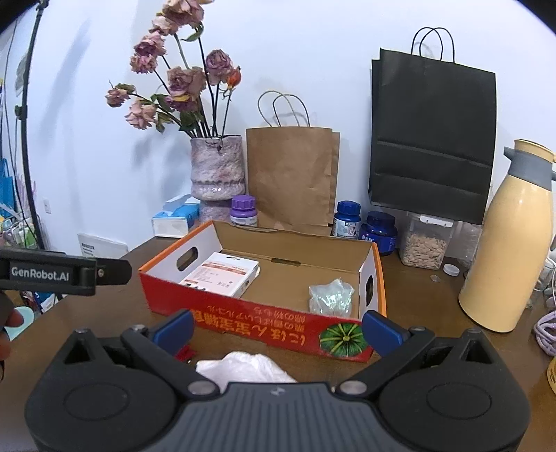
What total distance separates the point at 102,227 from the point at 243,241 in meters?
0.799

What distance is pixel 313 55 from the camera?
1.532 feet

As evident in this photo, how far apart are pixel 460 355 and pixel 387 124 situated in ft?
1.506

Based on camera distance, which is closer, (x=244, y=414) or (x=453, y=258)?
(x=244, y=414)

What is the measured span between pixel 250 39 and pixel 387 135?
41.9 cm

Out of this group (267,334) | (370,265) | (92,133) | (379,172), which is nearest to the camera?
(267,334)

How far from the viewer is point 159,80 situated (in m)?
0.588

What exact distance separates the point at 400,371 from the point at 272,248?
444mm

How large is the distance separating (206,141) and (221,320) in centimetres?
37.9

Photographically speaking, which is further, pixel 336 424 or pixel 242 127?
pixel 242 127

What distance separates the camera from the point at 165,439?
3.6 cm

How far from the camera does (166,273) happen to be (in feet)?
1.226

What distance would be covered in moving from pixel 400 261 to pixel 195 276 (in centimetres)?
42.0

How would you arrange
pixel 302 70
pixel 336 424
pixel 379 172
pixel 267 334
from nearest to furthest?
1. pixel 336 424
2. pixel 267 334
3. pixel 379 172
4. pixel 302 70

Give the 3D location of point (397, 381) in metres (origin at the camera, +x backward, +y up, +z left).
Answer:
(-0.055, -0.033, -0.030)

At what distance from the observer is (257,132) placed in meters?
0.537

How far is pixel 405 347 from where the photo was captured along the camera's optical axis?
2.91 inches

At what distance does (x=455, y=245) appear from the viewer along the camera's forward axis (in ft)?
1.775

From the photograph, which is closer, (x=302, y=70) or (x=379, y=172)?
(x=379, y=172)

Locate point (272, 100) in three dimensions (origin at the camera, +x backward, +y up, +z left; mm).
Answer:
(-544, 359, 15)

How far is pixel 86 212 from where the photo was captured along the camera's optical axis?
0.918 m

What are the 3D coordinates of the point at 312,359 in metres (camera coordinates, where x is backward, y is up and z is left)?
(-0.290, -0.130, -0.040)

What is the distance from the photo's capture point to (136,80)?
60.3cm
